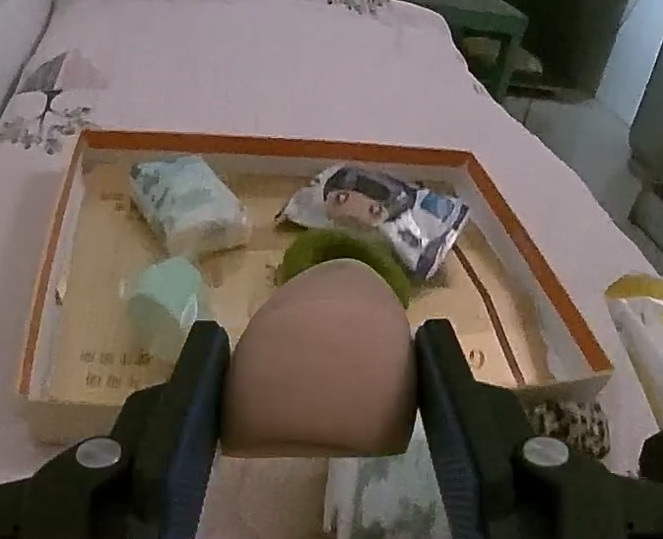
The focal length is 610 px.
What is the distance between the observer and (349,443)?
0.107 metres

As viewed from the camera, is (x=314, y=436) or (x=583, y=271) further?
(x=583, y=271)

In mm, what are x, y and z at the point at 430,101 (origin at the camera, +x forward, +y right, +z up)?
(617, 105, 177)

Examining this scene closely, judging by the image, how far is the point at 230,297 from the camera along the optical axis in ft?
1.108

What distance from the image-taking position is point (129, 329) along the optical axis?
306 millimetres

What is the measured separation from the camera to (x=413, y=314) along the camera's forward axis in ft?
1.155

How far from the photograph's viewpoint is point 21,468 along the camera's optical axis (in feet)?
0.772

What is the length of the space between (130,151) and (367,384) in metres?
0.343

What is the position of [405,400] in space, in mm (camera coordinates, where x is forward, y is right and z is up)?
(111, 14, -25)

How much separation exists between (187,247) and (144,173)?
6.4 cm

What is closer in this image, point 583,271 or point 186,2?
point 583,271

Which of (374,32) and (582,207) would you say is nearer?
(582,207)

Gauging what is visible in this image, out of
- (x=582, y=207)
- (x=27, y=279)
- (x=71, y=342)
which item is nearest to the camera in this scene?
(x=71, y=342)

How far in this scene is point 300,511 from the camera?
21.9 cm

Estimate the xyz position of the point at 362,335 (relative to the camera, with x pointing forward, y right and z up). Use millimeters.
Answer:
(113, 6, -12)

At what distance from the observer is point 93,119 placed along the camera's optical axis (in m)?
0.467

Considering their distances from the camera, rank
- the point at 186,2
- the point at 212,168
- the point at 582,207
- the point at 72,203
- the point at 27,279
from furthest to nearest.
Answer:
the point at 186,2, the point at 582,207, the point at 212,168, the point at 72,203, the point at 27,279

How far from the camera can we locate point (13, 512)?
0.073 metres

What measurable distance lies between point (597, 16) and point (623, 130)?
46.2cm

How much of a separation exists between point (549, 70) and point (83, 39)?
2.019m

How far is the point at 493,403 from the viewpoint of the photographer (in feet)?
0.312

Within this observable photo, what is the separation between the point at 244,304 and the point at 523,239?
192mm

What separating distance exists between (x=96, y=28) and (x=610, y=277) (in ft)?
1.948
